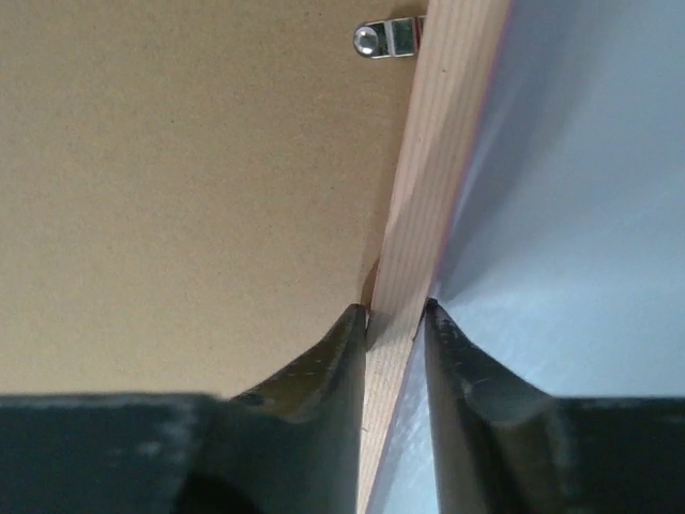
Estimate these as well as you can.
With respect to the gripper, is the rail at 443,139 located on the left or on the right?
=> right
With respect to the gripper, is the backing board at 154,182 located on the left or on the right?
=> left
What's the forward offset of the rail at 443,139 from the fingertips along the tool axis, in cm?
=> 1.2 centimetres
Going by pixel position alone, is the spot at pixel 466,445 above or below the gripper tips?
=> below
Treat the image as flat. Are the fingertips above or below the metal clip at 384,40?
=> below
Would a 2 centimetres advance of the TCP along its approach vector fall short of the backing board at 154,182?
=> yes
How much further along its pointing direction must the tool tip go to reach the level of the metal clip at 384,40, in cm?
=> 2.8 centimetres
